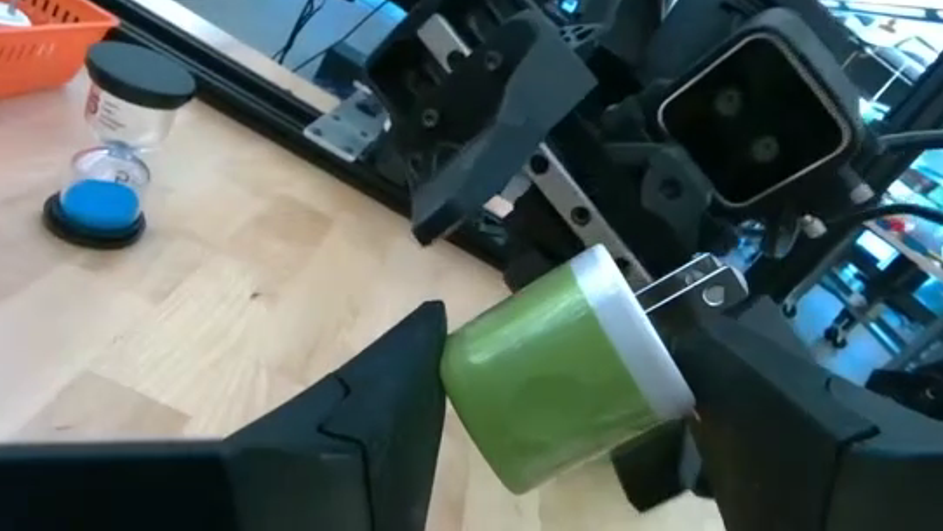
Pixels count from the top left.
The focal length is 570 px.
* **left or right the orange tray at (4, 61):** left
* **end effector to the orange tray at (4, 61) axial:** 9 in
